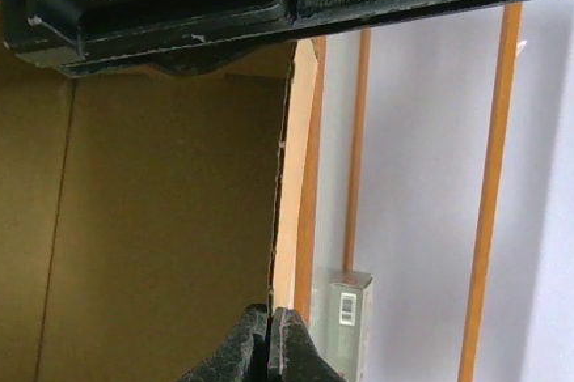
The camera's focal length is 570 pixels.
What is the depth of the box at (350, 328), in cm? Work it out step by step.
Real size ≈ 4.4 cm
Opposite edges: (324, 326), (369, 330)
Size in the image = √((369 − 324)² + (330 − 326)²) = 45 px
Depth = focal length × real size / size in the image = 570 × 4.4 / 45 = 55.7 cm
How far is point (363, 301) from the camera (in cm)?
55.3
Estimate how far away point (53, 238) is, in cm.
18.8
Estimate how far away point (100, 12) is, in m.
0.094
